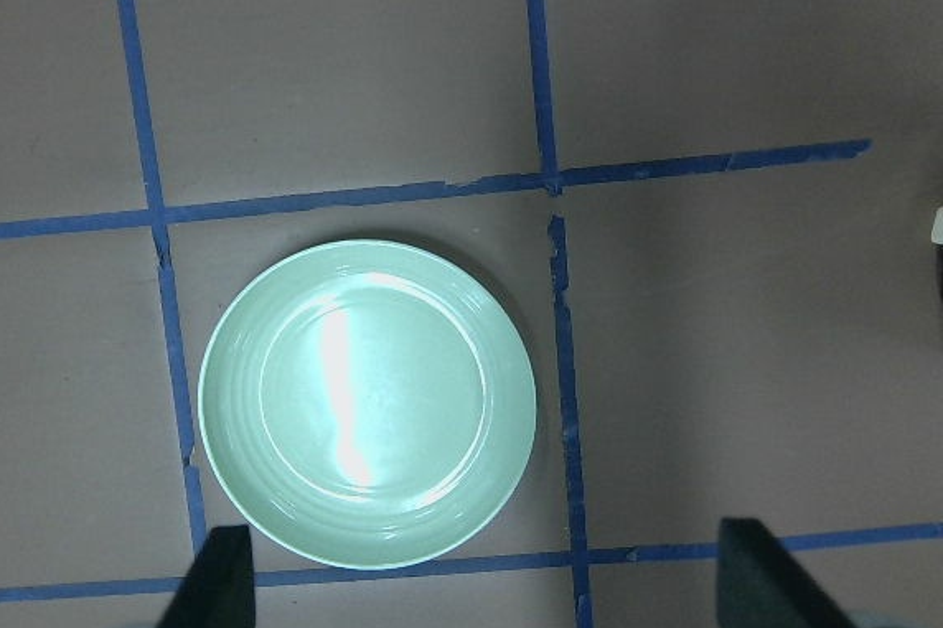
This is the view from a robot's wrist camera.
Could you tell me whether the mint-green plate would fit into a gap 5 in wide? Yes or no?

no

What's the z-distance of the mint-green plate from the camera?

18.9 in

